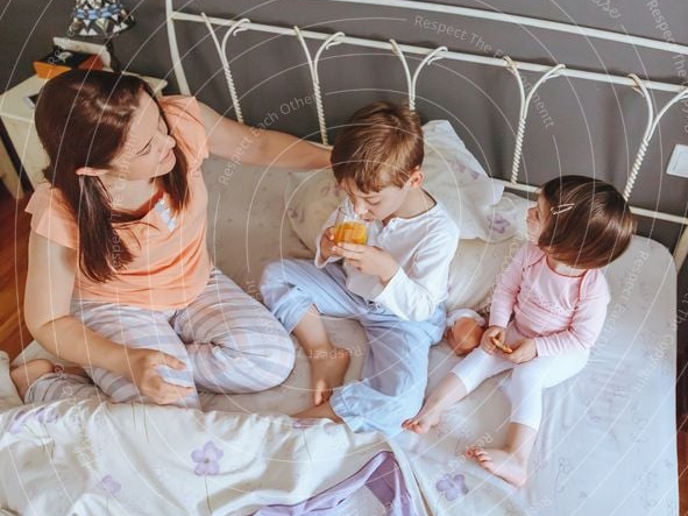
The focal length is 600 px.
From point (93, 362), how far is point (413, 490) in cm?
50

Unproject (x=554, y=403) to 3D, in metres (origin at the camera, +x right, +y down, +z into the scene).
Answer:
(0.31, 0.21, 0.86)

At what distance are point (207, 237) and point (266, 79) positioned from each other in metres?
0.35

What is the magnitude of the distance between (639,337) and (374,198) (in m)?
0.47

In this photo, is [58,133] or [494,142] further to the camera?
[494,142]

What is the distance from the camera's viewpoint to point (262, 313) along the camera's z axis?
97 centimetres

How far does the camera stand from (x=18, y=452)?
80 cm

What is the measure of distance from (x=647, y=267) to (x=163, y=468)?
82 cm

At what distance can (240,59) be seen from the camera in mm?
1228

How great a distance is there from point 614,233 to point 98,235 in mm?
697

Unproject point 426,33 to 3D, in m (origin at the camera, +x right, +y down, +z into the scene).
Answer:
(0.14, -0.39, 1.03)

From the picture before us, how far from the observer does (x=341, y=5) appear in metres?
1.06

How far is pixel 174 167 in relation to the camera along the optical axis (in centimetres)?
89

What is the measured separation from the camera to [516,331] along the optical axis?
2.91ft

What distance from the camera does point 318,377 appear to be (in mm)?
915

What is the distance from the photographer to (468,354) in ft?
2.99

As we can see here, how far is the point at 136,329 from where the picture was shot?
0.94 meters

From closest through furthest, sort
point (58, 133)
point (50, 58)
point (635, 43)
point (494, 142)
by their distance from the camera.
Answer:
point (58, 133)
point (635, 43)
point (494, 142)
point (50, 58)

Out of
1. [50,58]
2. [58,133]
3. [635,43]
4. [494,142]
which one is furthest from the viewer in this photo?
[50,58]

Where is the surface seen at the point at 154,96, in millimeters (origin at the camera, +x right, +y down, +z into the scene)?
(-254, -216, 807)

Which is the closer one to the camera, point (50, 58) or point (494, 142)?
point (494, 142)

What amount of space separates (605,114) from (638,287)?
0.29 metres

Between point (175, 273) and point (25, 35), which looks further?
point (25, 35)
